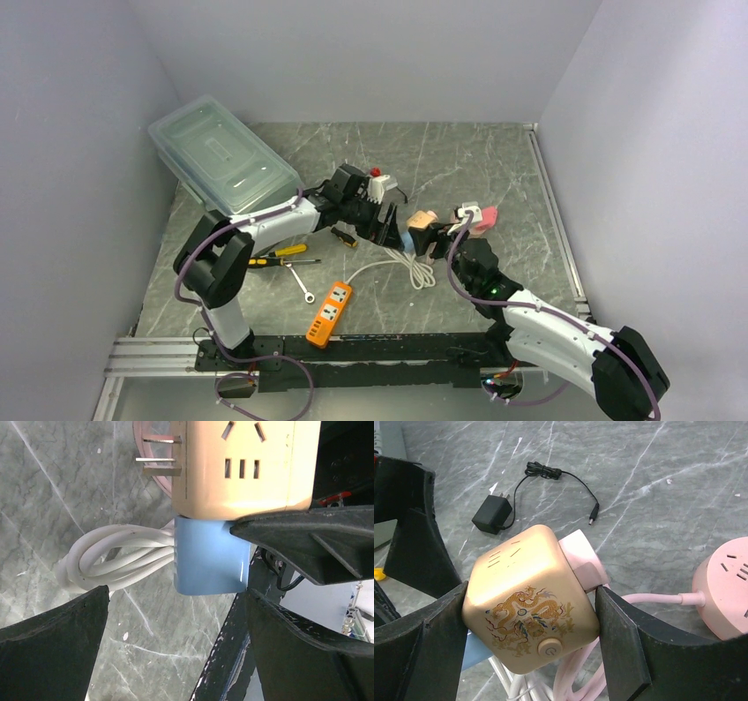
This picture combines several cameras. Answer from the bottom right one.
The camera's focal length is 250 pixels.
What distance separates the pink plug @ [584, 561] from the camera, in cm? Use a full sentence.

The pink plug @ [584, 561] lies at roughly 13.6 centimeters from the camera.

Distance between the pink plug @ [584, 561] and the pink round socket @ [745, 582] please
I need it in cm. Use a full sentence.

Between the pink plug @ [584, 561] and the pink round socket @ [745, 582], the distance is 16.0 centimeters.

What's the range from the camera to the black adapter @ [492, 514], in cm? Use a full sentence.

From the viewpoint of this photo, the black adapter @ [492, 514] is 34.2 centimeters away.

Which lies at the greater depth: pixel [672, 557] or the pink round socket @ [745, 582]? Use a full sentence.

In terms of distance to the camera, between pixel [672, 557] and the pink round socket @ [745, 582] the larger belongs to pixel [672, 557].

